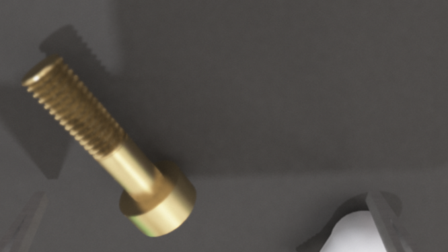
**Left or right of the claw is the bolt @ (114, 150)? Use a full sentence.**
To grasp the bolt @ (114, 150), the jaws have to slide left.

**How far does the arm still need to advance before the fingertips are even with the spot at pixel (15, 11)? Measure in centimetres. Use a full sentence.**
Along the gripper's pointing direction, the spot at pixel (15, 11) lies ahead of the fingertips by 1.0 cm.

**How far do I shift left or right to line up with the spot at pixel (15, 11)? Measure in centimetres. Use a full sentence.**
The left-right offset of the spot at pixel (15, 11) with respect to the end effector is 4.9 cm to the left.

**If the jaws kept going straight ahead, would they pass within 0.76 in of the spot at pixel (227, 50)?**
Nope.

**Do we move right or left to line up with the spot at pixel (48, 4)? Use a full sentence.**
From the hand's current position, the spot at pixel (48, 4) is to the left.

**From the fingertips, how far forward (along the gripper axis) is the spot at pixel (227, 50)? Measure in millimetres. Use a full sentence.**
The along-axis distance from the fingertips to the spot at pixel (227, 50) works out to 12 mm.

